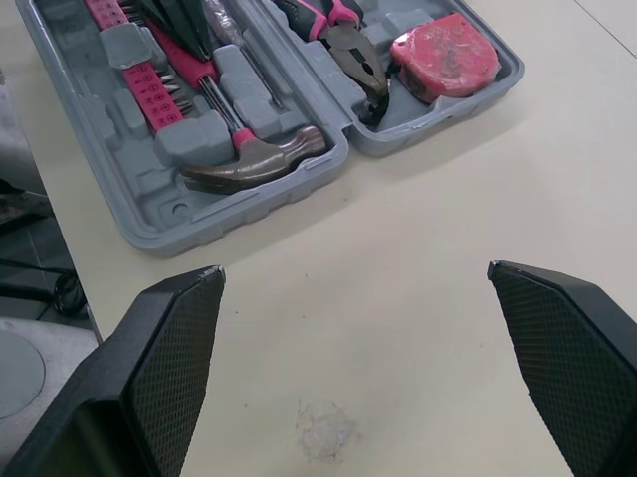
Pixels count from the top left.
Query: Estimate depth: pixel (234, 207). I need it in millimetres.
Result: 185mm
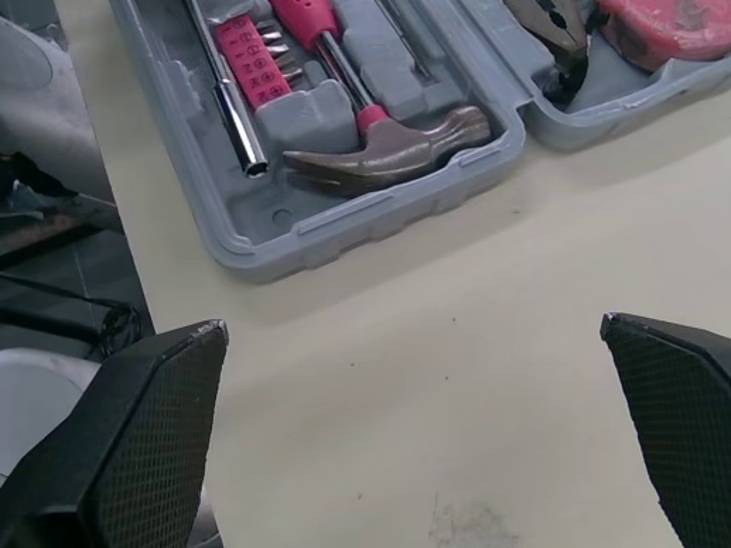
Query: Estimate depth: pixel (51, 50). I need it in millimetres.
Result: 372mm
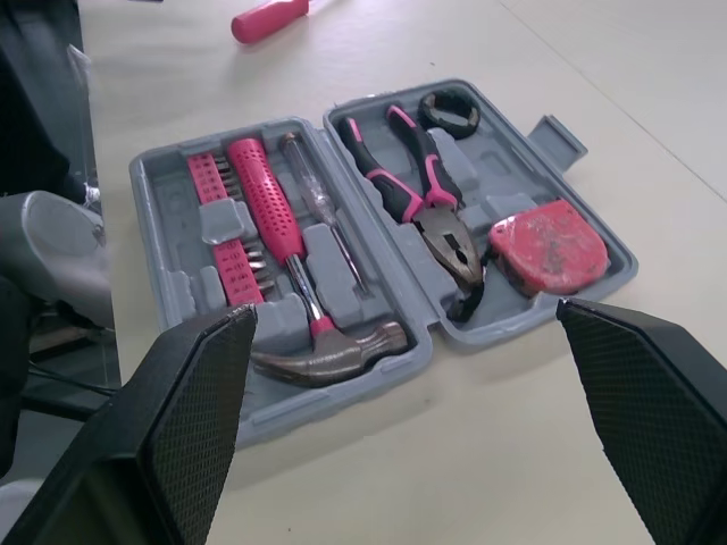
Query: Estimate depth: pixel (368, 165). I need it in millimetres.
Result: 292mm
